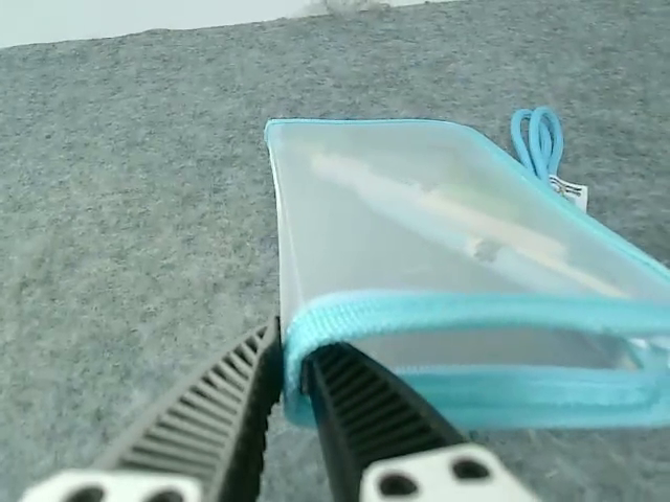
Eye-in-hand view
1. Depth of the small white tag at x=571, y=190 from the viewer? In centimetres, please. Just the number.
25.7
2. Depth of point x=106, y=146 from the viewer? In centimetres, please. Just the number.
30.6
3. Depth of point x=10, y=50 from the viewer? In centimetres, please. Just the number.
38.5
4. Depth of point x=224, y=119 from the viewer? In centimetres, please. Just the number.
31.5
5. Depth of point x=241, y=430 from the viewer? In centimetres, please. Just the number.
8.6
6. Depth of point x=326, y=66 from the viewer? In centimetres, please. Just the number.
34.4
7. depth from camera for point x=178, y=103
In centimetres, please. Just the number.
32.8
